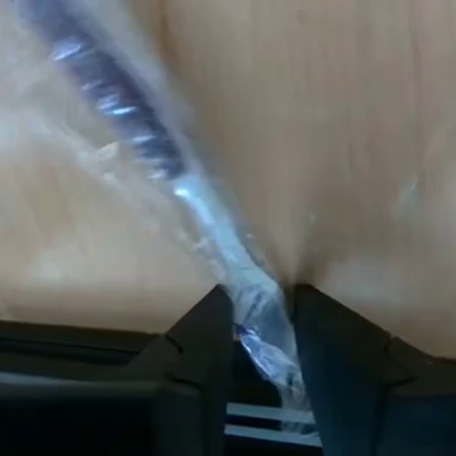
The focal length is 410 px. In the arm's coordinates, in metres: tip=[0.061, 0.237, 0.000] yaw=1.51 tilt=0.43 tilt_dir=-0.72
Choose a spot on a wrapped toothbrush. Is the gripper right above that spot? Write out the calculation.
Wrapped toothbrush: at (147, 150)
Where the gripper would land: (262, 299)
Gap right in the image ≈ -0.028 m
Gap up in the image ≈ 0.040 m
Image right, in the arm's axes = (cos(yaw), sin(yaw)) = (cos(1.51), sin(1.51)) = (0.061, 0.998)
Image up, in the arm's axes = (-sin(yaw), cos(yaw)) = (-0.998, 0.061)
Move = gap right × image right + gap up × image up = -0.028 × (0.061, 0.998) + 0.040 × (-0.998, 0.061) = (-0.042, -0.026) m
New position = tip + move = (0.061, 0.237) + (-0.042, -0.026) = (0.019, 0.211) m
Distance to move = √((-0.042)² + (-0.026)²) = 0.049 m
Lined up (within 0.02 m)? 0.049 ≥ 0.02, so no
